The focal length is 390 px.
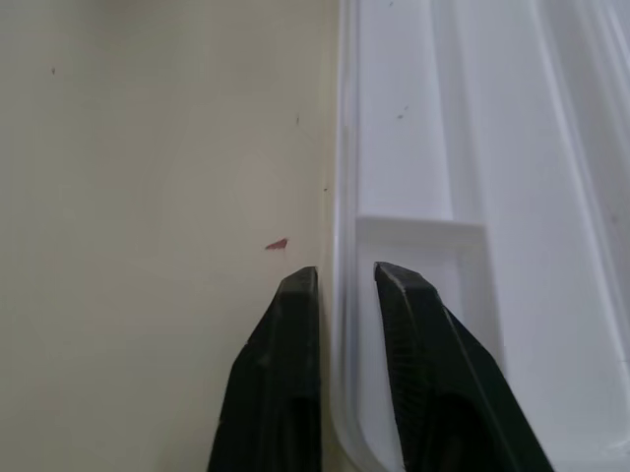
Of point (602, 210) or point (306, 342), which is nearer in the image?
point (306, 342)

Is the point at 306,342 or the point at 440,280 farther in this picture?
the point at 440,280

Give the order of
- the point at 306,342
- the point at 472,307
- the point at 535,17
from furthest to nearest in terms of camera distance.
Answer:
the point at 535,17
the point at 472,307
the point at 306,342

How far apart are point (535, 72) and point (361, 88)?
0.210 ft

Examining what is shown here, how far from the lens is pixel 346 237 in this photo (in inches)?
4.32

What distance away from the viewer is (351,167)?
0.119 m

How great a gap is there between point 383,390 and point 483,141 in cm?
8.6

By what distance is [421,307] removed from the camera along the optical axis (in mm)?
74

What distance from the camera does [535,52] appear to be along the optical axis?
141 millimetres

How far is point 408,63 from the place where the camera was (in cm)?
13.7

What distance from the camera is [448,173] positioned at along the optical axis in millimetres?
121

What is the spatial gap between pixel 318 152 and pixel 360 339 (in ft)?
0.208

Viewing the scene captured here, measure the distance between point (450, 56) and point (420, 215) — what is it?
0.219ft

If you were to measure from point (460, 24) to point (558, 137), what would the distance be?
0.191 ft

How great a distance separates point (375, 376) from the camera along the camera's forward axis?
90 millimetres

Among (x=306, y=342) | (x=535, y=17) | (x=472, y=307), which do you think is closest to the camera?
(x=306, y=342)

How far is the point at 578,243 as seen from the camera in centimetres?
11.4

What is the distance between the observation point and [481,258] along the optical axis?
0.365 feet

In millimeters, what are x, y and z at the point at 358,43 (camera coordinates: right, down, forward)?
(18, -73, 146)

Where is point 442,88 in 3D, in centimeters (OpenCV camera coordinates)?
(4.6, -5.1, 13.4)

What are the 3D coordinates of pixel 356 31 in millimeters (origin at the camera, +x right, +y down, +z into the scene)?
(18, -79, 149)
